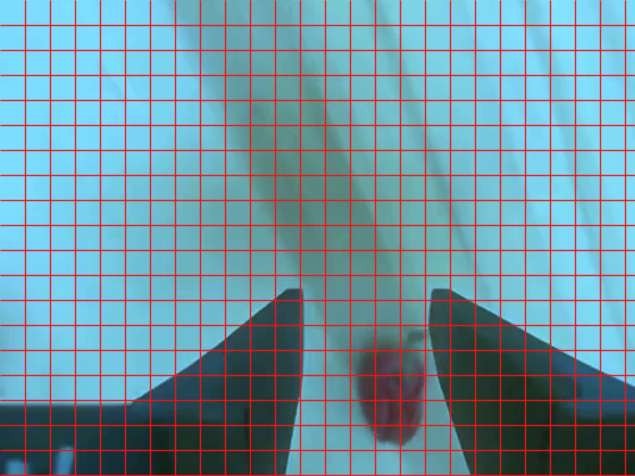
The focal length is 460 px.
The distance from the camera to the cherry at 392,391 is fourteen centimetres.
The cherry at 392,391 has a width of two centimetres.
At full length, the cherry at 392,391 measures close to three centimetres.
